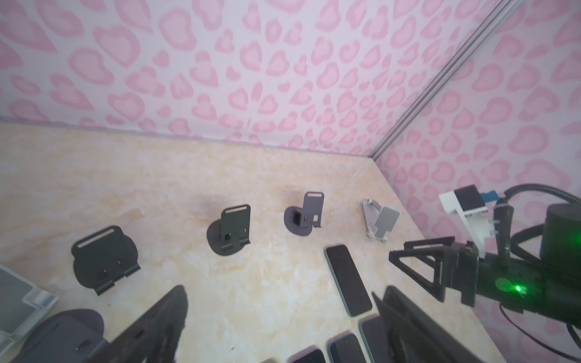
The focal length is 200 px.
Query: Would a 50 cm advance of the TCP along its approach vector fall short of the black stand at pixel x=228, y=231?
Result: Nope.
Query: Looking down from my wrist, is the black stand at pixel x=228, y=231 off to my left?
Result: Yep.
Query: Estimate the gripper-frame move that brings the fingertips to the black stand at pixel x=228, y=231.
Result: Left by 9.9 cm, down by 16.6 cm and forward by 24.8 cm.
